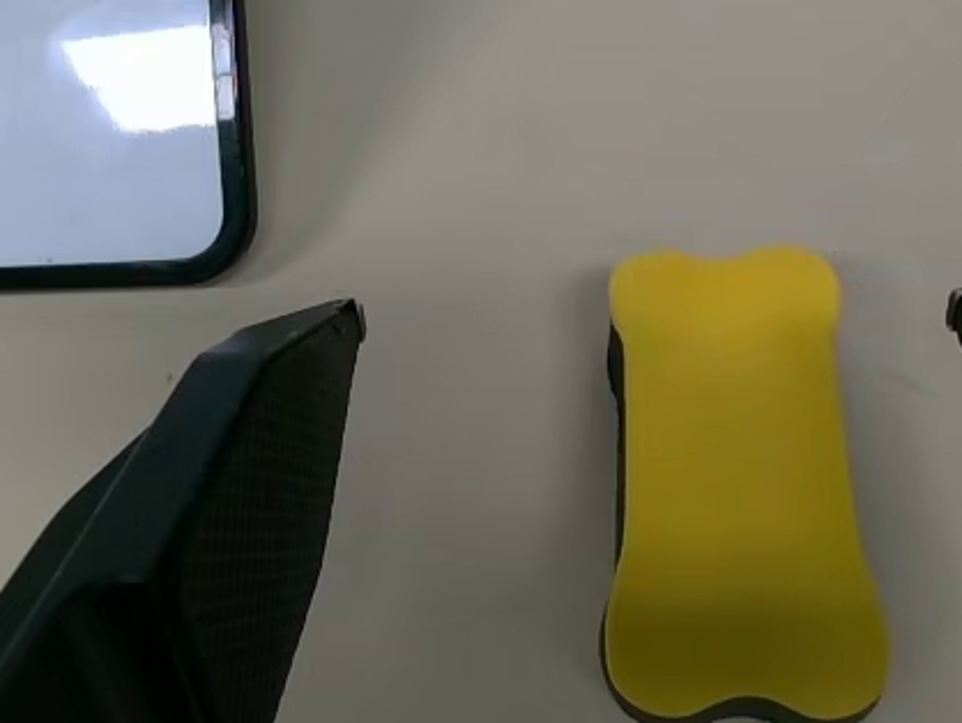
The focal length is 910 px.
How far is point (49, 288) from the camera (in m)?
0.179
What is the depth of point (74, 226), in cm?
17.5
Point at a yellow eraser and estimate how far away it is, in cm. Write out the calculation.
Position in the image: (735, 482)
Edge pixels: (745, 252), (745, 714)
Apparent size = 714 - 252 = 462 px
Physical size ~ 6.8 cm
Distance from the camera = focal length * physical size / apparent size = 910 * 6.8 / 462 = 13.4 cm
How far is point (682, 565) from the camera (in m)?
0.122
